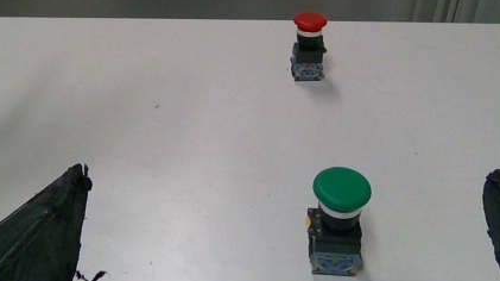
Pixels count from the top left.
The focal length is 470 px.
- offset to the green-capped button near (339, 219), gripper frame: 0.055 meters right, 0.160 meters down, 0.139 meters forward
- sideways move to the red-capped button near (309, 44): 0.071 meters right
